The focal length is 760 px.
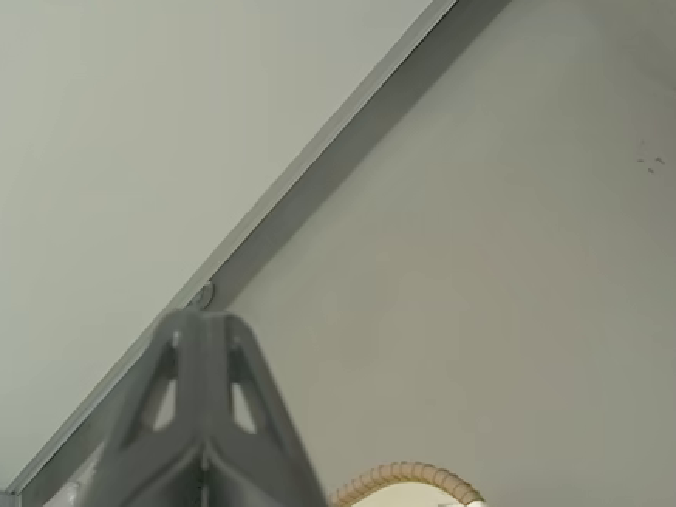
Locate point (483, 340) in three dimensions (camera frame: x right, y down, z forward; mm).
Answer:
(112, 70, 640)

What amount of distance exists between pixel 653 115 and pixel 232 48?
0.347 m

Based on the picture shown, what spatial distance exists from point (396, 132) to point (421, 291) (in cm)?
19.5

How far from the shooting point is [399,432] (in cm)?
65.9

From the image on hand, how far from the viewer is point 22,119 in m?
0.668

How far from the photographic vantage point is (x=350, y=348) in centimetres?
74.1

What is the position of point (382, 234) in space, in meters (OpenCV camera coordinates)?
(0.042, -0.019, 0.774)

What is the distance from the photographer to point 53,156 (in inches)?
27.60

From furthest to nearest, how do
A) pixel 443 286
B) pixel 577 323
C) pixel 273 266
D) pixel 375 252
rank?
pixel 273 266
pixel 375 252
pixel 443 286
pixel 577 323

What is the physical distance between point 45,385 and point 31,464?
0.477ft

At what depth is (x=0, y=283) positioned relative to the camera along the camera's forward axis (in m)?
0.761

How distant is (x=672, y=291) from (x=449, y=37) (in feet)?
1.238

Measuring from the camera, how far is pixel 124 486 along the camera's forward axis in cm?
7.2

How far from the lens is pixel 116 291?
0.817m

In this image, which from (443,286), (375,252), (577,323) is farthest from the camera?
(375,252)

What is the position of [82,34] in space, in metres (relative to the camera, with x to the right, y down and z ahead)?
(-0.223, -0.195, 0.645)

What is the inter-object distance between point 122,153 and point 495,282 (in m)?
0.362

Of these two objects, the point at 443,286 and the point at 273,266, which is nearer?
the point at 443,286

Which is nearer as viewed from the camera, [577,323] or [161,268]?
[577,323]

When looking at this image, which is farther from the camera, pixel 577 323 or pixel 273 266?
pixel 273 266

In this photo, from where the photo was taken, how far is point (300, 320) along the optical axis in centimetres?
80.4

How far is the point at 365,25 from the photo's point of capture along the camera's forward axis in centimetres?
73.7

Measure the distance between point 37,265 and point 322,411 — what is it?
332mm
